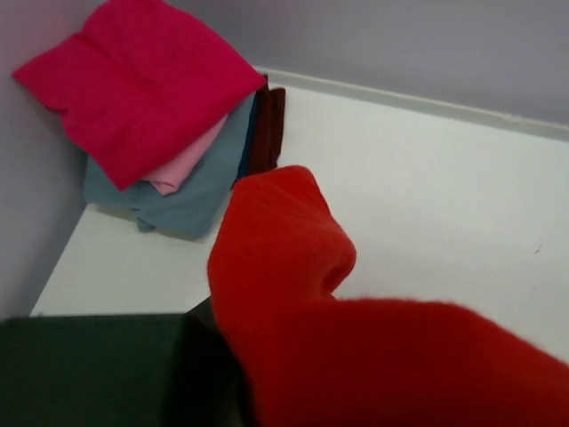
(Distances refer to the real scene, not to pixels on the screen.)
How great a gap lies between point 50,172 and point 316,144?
378 mm

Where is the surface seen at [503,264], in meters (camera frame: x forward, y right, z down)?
(0.461, 0.290, 0.062)

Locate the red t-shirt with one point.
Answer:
[293, 268]

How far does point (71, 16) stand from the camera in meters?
0.44

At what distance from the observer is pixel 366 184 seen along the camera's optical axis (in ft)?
1.68

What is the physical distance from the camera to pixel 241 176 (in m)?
0.49

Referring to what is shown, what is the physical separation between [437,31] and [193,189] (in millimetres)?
385

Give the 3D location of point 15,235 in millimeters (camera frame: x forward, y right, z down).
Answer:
(444, -350, 22)

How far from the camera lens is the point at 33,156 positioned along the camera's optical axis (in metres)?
0.44

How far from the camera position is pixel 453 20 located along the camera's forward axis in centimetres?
43.7

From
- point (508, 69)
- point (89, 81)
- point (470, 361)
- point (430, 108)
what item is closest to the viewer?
point (470, 361)

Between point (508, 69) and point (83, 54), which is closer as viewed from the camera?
point (83, 54)

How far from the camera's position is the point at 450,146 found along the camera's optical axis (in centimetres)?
53.0

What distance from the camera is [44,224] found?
1.578 ft

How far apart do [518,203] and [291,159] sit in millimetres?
334

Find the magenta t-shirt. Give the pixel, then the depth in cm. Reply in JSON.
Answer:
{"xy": [134, 80], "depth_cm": 41.7}

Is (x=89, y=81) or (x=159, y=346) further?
(x=89, y=81)

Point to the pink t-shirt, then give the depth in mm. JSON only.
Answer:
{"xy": [182, 164], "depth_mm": 437}

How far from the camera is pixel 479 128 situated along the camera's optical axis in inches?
21.26

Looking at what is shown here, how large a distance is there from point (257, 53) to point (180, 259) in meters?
0.36
